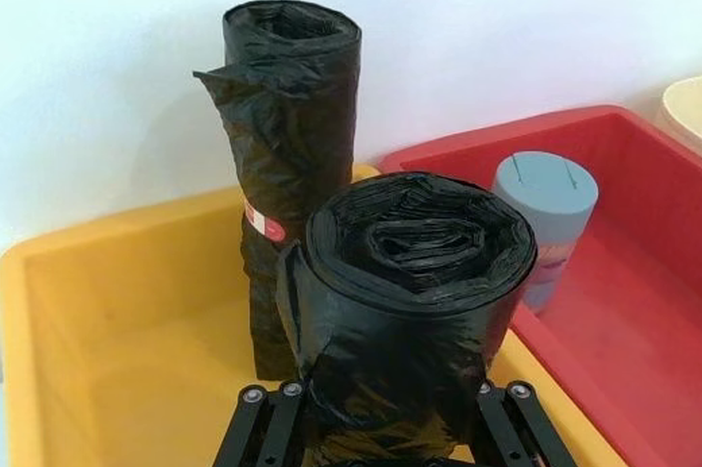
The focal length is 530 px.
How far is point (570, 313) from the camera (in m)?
0.313
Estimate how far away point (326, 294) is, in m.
0.109
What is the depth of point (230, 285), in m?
0.289
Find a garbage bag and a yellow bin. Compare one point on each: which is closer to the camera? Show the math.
Garbage bag: at (284, 89), depth ≈ 16.4 cm
Yellow bin: at (128, 365), depth ≈ 26.7 cm
Comparison: 16.4 < 26.7
Answer: garbage bag
